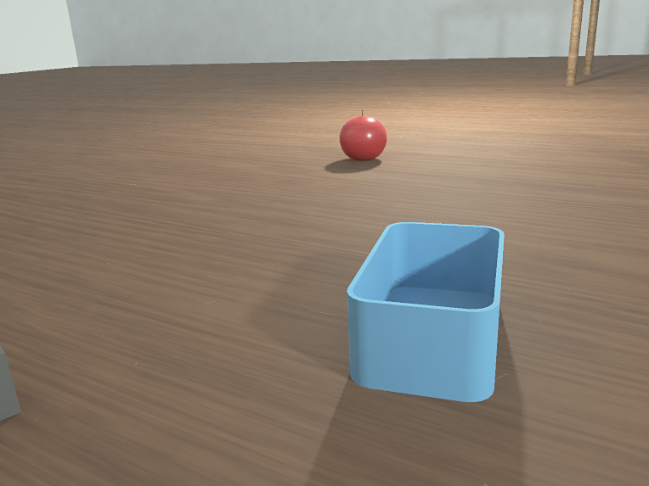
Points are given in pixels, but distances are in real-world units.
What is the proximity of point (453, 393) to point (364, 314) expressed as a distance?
0.069 m

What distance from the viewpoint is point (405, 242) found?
461 millimetres

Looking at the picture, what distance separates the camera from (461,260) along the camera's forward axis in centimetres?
45.3

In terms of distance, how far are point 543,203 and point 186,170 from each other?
0.551 m

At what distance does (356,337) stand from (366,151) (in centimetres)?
59.9

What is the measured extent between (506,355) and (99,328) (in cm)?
29.7

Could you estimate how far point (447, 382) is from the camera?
0.331 m

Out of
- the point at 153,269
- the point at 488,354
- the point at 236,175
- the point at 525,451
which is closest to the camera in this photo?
the point at 525,451

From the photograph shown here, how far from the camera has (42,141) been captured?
1291 mm

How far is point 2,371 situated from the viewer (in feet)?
1.081

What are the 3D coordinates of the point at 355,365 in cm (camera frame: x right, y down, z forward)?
(1.9, 7.5, 35.0)

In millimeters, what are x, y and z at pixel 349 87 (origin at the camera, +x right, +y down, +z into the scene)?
(91, -565, 2084)

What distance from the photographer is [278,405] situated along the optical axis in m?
0.337

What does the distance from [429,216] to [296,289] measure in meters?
0.230

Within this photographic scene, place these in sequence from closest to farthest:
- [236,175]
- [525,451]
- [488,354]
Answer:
[525,451] < [488,354] < [236,175]

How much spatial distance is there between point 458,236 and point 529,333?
0.299 ft

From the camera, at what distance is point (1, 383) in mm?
331

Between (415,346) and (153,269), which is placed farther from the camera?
(153,269)

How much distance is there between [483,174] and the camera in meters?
0.820

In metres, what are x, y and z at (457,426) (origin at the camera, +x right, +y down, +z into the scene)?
(0.072, 0.100, 0.313)

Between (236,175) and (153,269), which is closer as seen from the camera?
(153,269)

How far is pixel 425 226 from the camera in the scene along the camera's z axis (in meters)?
0.452
